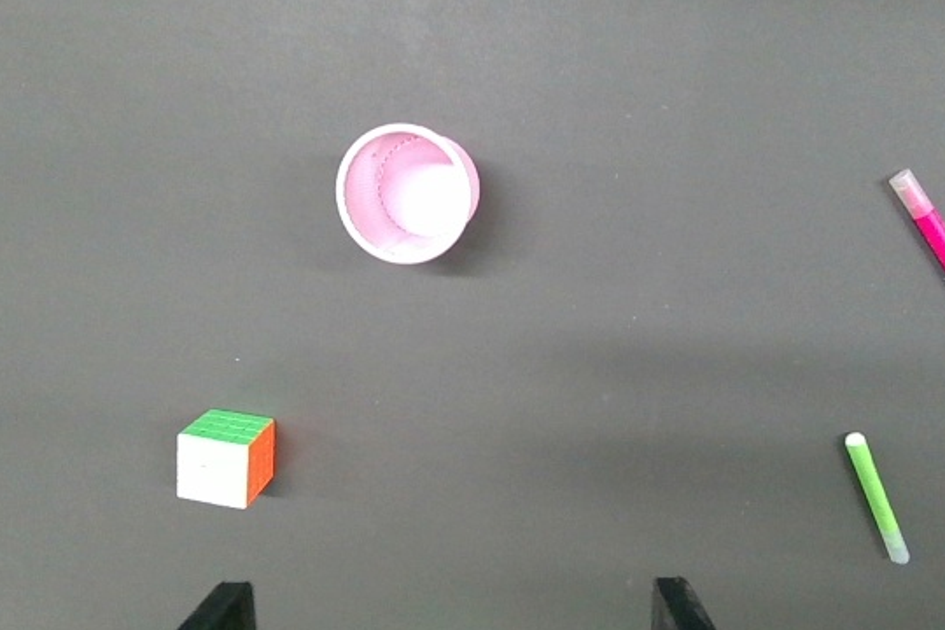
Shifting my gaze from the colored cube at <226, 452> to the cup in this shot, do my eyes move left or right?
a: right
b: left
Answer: a
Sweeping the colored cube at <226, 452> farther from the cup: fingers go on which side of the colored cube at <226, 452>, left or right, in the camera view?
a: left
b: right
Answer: b
